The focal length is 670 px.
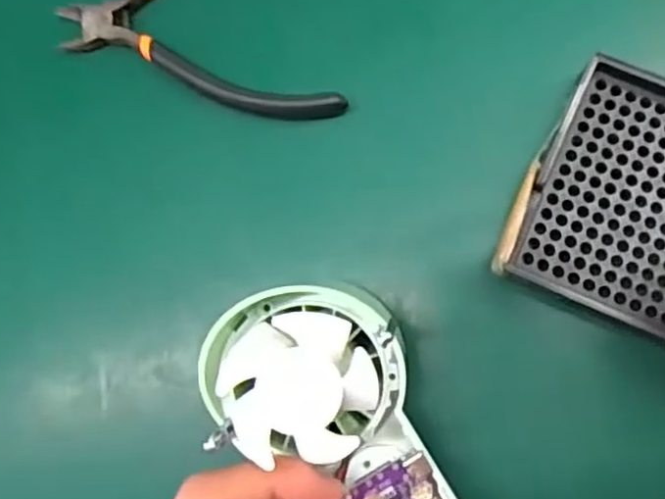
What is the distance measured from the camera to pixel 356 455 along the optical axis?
240mm

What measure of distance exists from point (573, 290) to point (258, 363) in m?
0.114

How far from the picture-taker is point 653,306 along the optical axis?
0.230 m

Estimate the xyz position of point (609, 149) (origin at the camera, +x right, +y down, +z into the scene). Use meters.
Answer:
(0.104, -0.037, 0.239)

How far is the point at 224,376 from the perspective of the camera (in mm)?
216

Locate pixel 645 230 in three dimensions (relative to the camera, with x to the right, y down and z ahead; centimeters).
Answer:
(11.5, -0.7, 23.3)

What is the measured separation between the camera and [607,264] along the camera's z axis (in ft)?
0.770

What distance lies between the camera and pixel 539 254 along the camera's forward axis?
0.788 feet

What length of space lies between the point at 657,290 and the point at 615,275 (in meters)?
0.016

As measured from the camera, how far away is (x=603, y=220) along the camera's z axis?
237 millimetres

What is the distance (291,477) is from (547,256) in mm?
116

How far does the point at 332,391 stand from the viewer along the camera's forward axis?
0.214 m

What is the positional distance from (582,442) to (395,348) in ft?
0.330

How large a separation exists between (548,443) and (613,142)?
12.4cm

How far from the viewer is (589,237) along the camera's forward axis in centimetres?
23.7

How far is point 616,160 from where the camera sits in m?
0.238

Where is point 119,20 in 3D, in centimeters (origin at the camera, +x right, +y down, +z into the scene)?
(-8.5, -9.4, 28.7)
